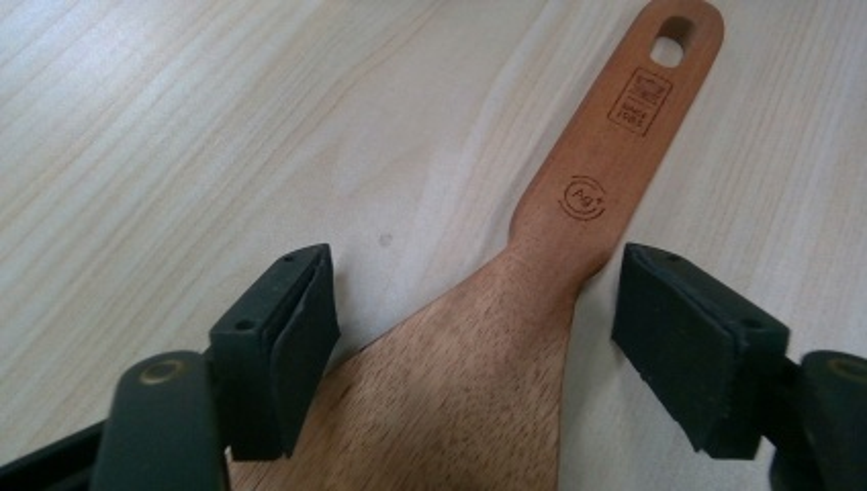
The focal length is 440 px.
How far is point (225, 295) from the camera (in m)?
0.106
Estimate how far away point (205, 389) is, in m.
0.058
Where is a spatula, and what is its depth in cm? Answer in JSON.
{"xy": [434, 414], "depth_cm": 9.3}
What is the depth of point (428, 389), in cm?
9.5
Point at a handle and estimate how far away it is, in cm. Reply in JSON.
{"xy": [579, 199], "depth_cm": 10.8}
